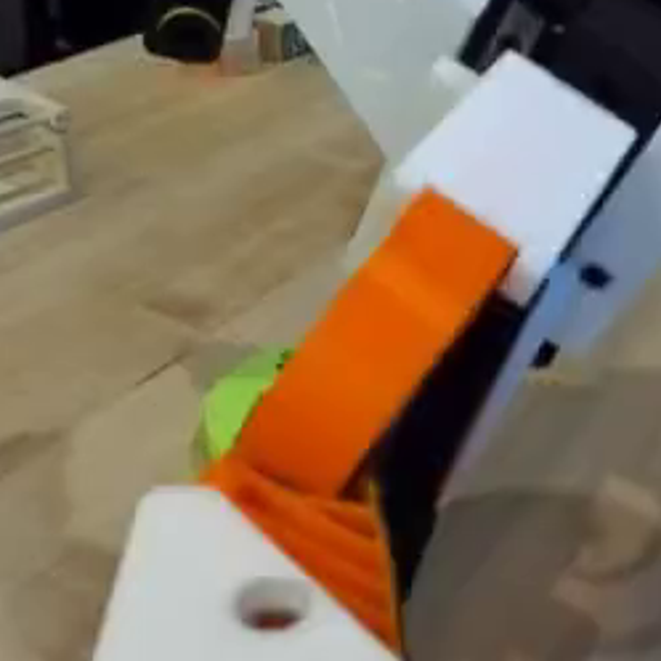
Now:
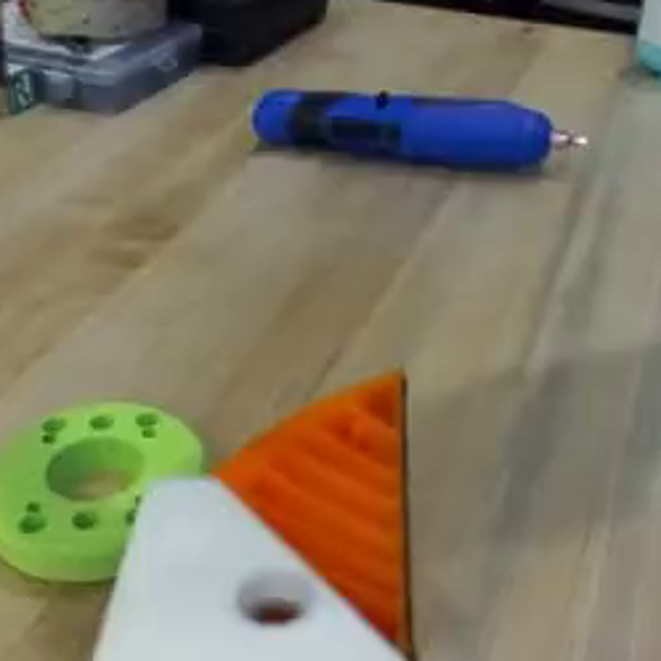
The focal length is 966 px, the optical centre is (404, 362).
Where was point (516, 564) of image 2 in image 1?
out of view
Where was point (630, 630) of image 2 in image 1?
out of view
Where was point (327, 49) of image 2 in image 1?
hidden
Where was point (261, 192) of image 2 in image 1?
hidden
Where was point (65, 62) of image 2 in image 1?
hidden
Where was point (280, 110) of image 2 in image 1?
hidden
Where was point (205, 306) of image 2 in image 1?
hidden
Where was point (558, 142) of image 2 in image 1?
out of view
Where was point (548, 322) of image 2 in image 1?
out of view
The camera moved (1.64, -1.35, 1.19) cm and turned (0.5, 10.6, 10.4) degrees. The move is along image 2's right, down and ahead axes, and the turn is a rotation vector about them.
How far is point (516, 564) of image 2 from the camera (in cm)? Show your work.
Match in image 1: out of view, so can't triangulate
Depth ≈ 37.9 cm
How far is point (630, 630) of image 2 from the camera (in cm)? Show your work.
Match in image 1: out of view, so can't triangulate
Depth ≈ 35.5 cm
